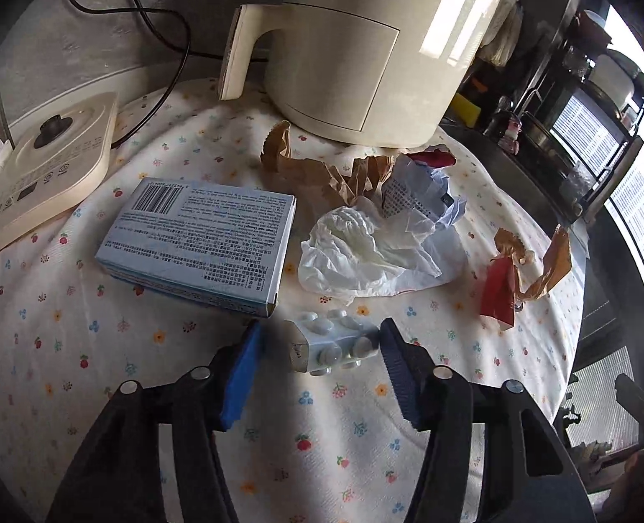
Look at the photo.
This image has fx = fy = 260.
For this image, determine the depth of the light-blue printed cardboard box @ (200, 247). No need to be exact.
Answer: approx. 11 centimeters
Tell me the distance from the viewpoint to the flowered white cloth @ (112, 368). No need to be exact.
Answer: approx. 9 centimeters
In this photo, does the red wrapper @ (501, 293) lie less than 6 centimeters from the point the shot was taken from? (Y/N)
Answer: N
